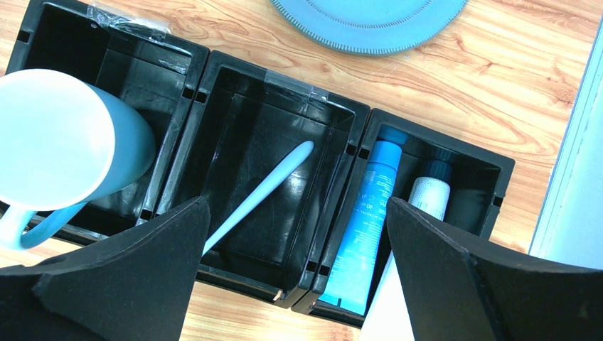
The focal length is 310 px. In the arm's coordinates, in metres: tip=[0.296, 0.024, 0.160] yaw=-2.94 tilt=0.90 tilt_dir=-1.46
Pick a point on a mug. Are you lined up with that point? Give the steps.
Mug: pixel (78, 140)
Going straight down, the gripper lands at: (277, 190)
Gap right in the image ≈ -0.123 m
Gap up in the image ≈ 0.037 m
Image right, in the arm's axes = (cos(yaw), sin(yaw)) = (cos(-2.94), sin(-2.94)) = (-0.980, -0.200)
Image up, in the arm's axes = (-sin(yaw), cos(yaw)) = (0.200, -0.980)
Move = gap right × image right + gap up × image up = -0.123 × (-0.980, -0.200) + 0.037 × (0.200, -0.980) = (0.128, -0.012) m
New position = tip + move = (0.296, 0.024) + (0.128, -0.012) = (0.424, 0.012) m
Distance to move = √(0.128² + (-0.012)²) = 0.129 m
Lined up (within 0.02 m)? 0.129 ≥ 0.02, so no
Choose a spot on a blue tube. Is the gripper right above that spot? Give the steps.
Blue tube: pixel (348, 284)
Going straight down, the gripper lands at: (277, 190)
Gap right in the image ≈ 0.058 m
Gap up in the image ≈ -0.078 m
Image right, in the arm's axes = (cos(yaw), sin(yaw)) = (cos(-2.94), sin(-2.94)) = (-0.980, -0.200)
Image up, in the arm's axes = (-sin(yaw), cos(yaw)) = (0.200, -0.980)
Move = gap right × image right + gap up × image up = 0.058 × (-0.980, -0.200) + (-0.078) × (0.200, -0.980) = (-0.072, 0.065) m
New position = tip + move = (0.296, 0.024) + (-0.072, 0.065) = (0.224, 0.089) m
Distance to move = √((-0.072)² + 0.065²) = 0.097 m
Lined up (within 0.02 m)? 0.097 ≥ 0.02, so no
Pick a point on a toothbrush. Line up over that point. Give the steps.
Toothbrush: pixel (298, 155)
Going straight down, the gripper lands at: (277, 190)
Gap right in the image ≈ 0.019 m
Gap up in the image ≈ 0.032 m
Image right, in the arm's axes = (cos(yaw), sin(yaw)) = (cos(-2.94), sin(-2.94)) = (-0.980, -0.200)
Image up, in the arm's axes = (-sin(yaw), cos(yaw)) = (0.200, -0.980)
Move = gap right × image right + gap up × image up = 0.019 × (-0.980, -0.200) + 0.032 × (0.200, -0.980) = (-0.012, -0.035) m
New position = tip + move = (0.296, 0.024) + (-0.012, -0.035) = (0.284, -0.011) m
Distance to move = √((-0.012)² + (-0.035)²) = 0.037 m
Lined up already (within 0.02 m)? 0.037 ≥ 0.02, so no
